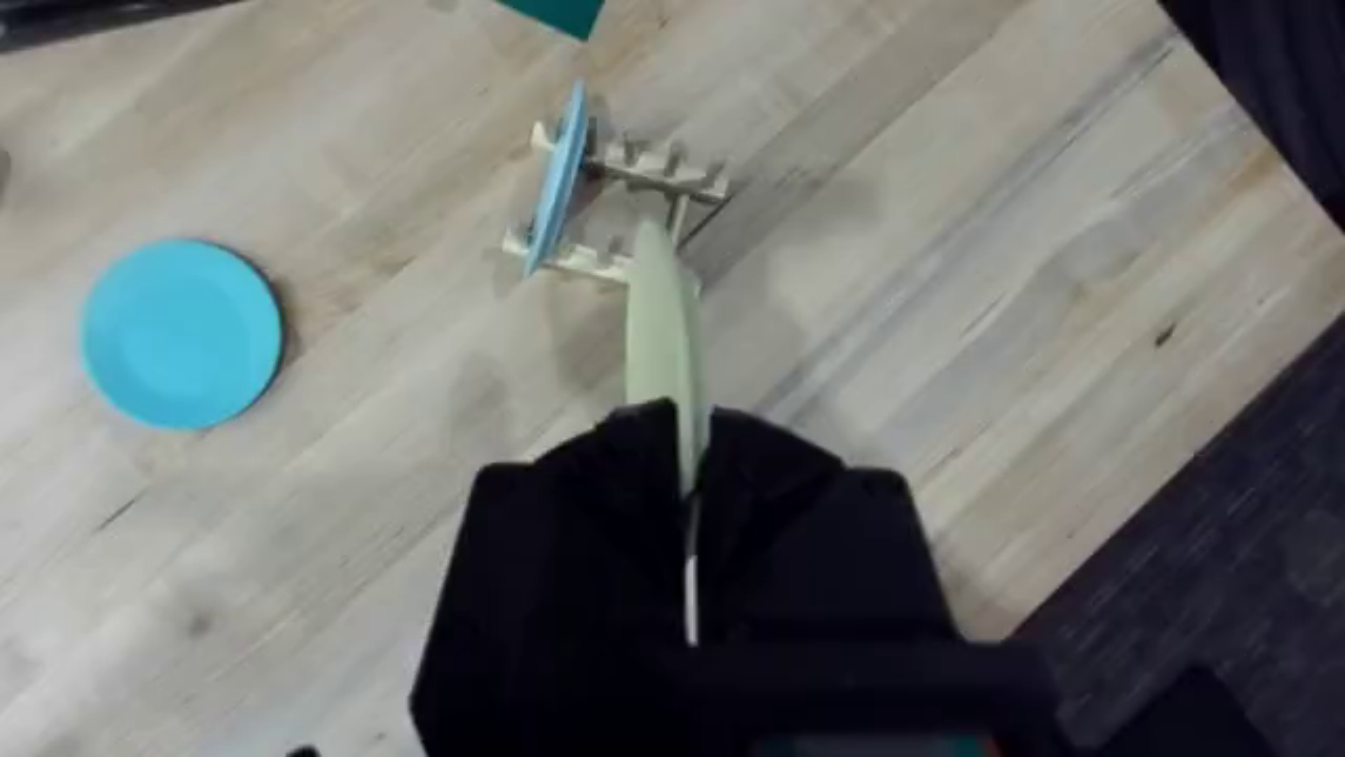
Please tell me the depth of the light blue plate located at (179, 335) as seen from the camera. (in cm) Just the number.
46.8
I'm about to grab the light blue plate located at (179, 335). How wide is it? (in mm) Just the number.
115
